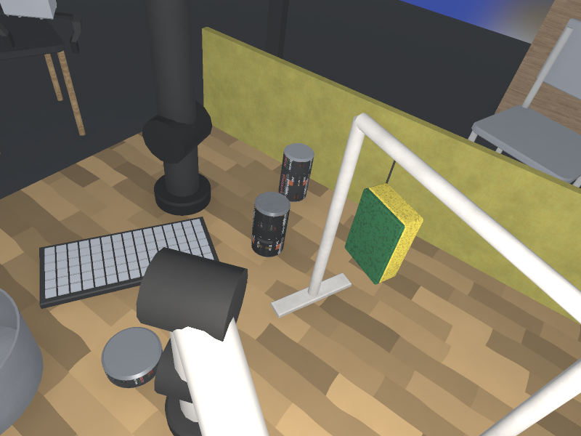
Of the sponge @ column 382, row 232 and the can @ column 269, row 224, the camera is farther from the can.
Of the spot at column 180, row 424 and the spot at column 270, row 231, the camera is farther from the spot at column 270, row 231.
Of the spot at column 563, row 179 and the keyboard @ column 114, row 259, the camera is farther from the spot at column 563, row 179.
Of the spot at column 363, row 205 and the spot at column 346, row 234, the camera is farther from the spot at column 346, row 234.
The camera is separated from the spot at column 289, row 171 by 88.0 centimetres.
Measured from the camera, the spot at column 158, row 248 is 77.8 centimetres away.
